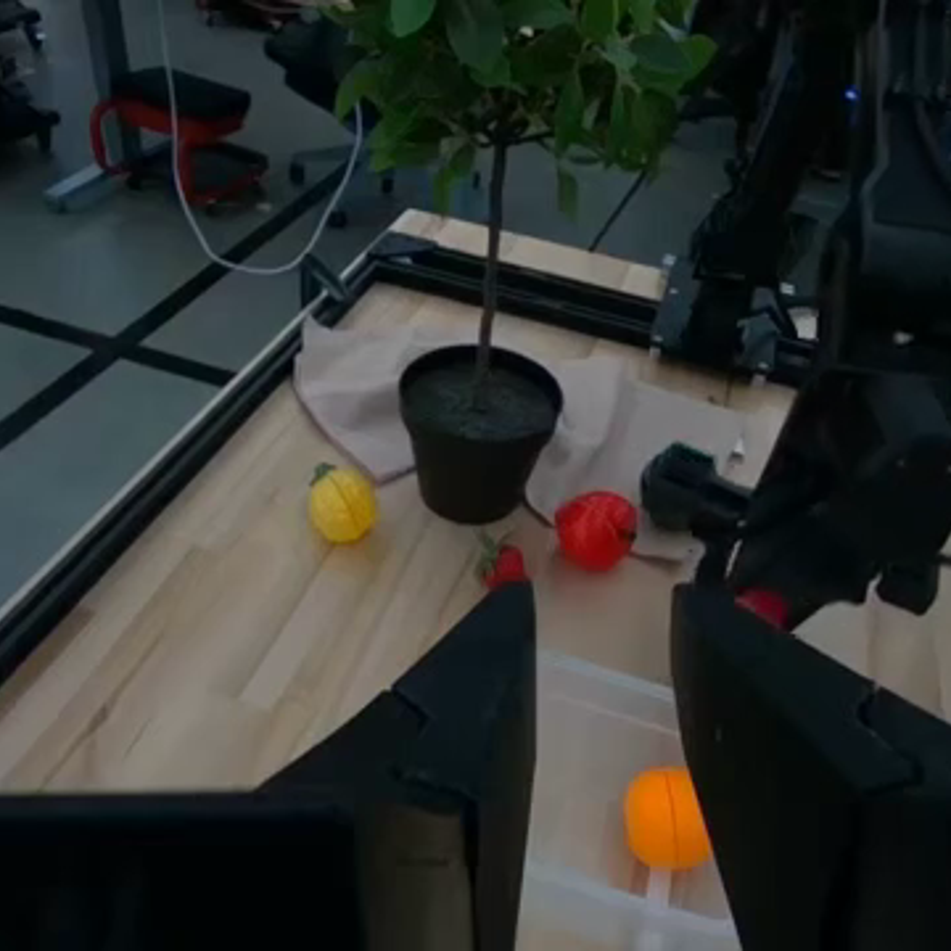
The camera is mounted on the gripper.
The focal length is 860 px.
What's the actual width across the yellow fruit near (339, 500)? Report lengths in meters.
0.047 metres
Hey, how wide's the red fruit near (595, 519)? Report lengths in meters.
0.059 metres
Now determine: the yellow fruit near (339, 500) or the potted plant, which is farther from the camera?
the yellow fruit
